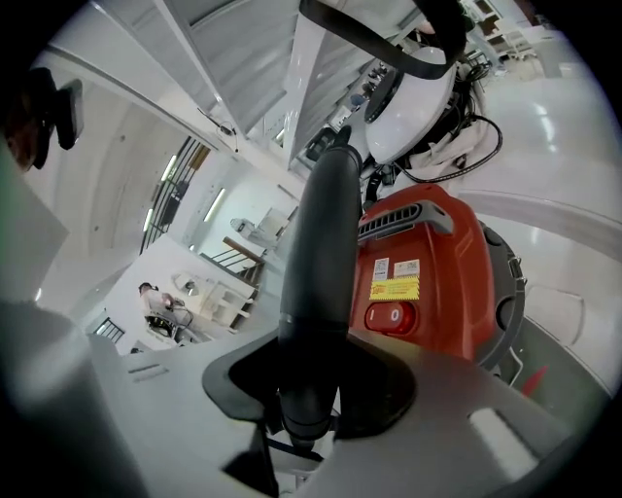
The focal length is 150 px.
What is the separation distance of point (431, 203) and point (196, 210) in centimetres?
477.5

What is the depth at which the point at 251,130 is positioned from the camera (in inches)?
37.04

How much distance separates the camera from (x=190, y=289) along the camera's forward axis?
7.409ft

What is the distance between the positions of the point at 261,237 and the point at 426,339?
3.690 metres

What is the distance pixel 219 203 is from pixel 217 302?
2998 millimetres

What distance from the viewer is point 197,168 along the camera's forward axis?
300.2 centimetres

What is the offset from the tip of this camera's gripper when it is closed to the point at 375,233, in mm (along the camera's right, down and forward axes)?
(83, -74, 58)

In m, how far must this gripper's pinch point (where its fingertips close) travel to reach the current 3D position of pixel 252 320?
2.407

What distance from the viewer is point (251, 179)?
3.970 metres

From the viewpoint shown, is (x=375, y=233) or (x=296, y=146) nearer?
(x=375, y=233)

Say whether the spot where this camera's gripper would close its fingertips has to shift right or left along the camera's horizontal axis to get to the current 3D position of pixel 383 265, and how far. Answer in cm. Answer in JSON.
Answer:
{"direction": "right", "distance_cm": 10.0}

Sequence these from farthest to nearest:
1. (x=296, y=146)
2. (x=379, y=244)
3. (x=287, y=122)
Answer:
(x=296, y=146), (x=287, y=122), (x=379, y=244)

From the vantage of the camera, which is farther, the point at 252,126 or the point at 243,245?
the point at 243,245

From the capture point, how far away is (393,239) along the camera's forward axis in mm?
185

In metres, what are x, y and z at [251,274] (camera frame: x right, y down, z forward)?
(-1.460, 0.563, 3.412)

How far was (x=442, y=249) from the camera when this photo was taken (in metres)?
0.122

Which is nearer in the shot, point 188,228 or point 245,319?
point 245,319

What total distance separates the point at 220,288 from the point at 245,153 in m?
2.175

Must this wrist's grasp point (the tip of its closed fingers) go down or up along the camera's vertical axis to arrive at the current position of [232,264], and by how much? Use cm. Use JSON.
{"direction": "down", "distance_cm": 29.7}

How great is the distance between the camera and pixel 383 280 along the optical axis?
0.167 meters

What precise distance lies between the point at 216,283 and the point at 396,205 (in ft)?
9.378

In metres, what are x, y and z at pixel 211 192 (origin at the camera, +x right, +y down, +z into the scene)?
(-2.781, -1.658, 3.480)

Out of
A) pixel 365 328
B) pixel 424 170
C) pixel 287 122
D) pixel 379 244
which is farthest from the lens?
pixel 287 122

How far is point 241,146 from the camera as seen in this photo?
100.1 centimetres

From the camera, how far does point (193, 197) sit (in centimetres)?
324.7

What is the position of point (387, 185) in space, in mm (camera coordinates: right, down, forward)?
(241, -210, 414)

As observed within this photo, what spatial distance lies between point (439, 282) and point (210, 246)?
16.025 feet
